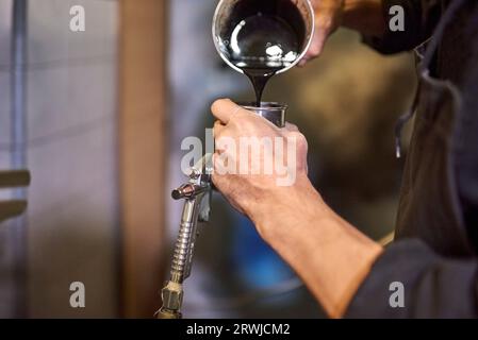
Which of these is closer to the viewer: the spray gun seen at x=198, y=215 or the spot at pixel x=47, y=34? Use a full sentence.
Between the spot at pixel x=47, y=34 and the spray gun seen at x=198, y=215, the nearer to the camera turns out to be the spray gun seen at x=198, y=215.
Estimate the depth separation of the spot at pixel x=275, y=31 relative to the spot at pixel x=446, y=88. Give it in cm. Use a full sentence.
The spot at pixel x=275, y=31 sits deeper in the scene than the spot at pixel x=446, y=88, by 15.6 centimeters.
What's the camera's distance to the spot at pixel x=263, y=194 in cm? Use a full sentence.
Along the camera's viewing axis, the spot at pixel x=263, y=194 is 87.3 centimeters out.
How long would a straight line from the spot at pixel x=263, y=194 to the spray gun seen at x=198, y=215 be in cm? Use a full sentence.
Taking depth into account, the spot at pixel x=263, y=194 and the spray gun seen at x=198, y=215 are 8.6 centimeters apart.
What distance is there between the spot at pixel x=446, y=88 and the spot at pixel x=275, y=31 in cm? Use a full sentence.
The 3D distance between the spot at pixel x=446, y=88 and the spot at pixel x=275, y=31 comes to 21.7 centimeters.
